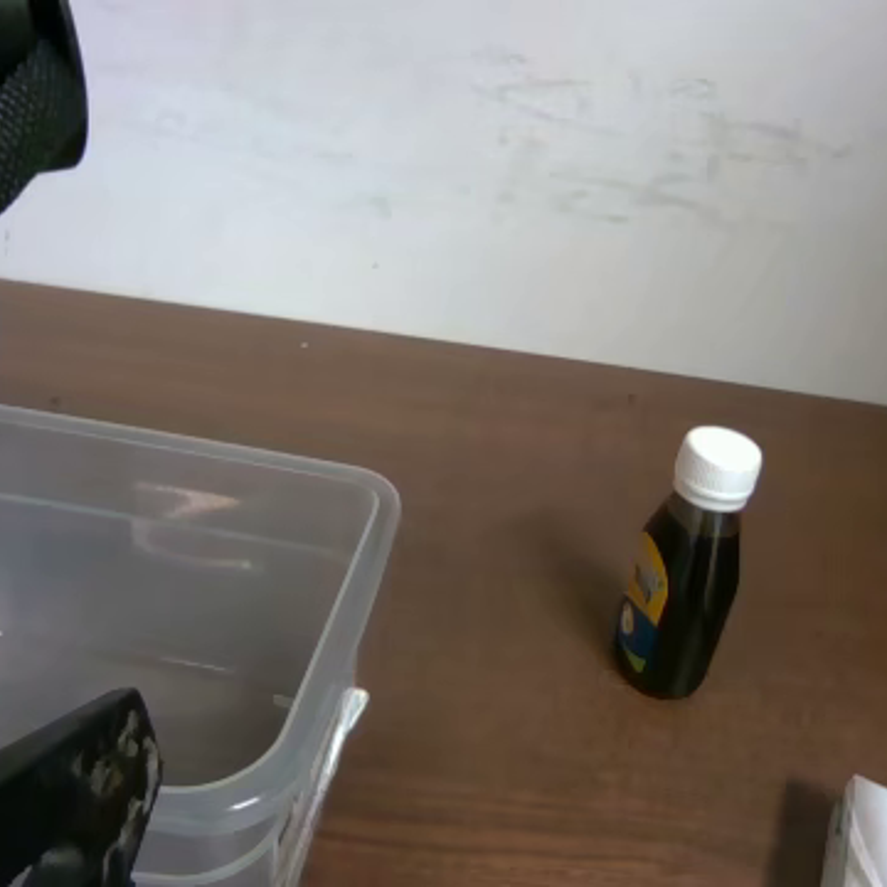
Question: The container at [151, 562] vs. the white cap at [723, 457]: which is closer to the gripper fingertips?
Answer: The white cap

Question: The dark bottle is the destination. Which way should the container at [151, 562] be pushed: left or right?
Answer: Right

Question: Would the gripper fingertips overshoot the dark bottle given a forward move of 0.15 m? (Y/N)
Answer: N

